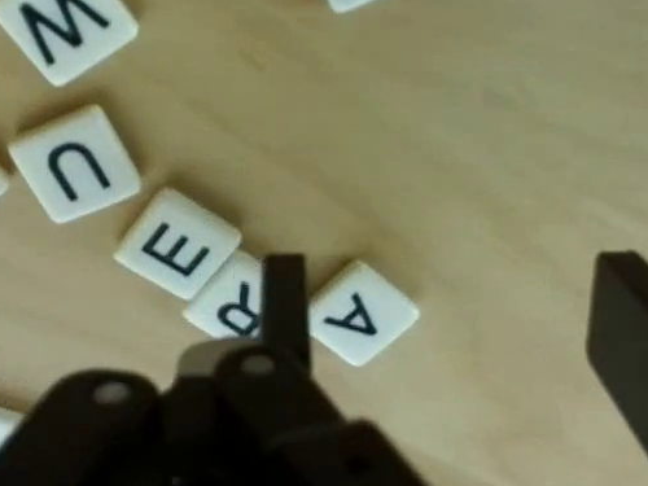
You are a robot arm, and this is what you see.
### please estimate depth for the tile at (362, 312)
19.5 centimeters from the camera.

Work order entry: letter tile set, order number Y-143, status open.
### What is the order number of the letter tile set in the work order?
The order number is Y-143.

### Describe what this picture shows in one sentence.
Dark gripper fingers reach in over white tiles with black letters, including W, U, E, R and A, scattered on a pale wooden surface.

### Give me the difference in range between the spot at (563, 480) and the spot at (100, 138), the first being farther.
The spot at (563, 480) is 5.7 centimeters farther back.

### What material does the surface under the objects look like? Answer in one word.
Wood

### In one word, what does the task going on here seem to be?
Spelling

### How far back from the lens is the letter tiles at (75, 163)?
Roughly 17.2 centimeters from the viewpoint.

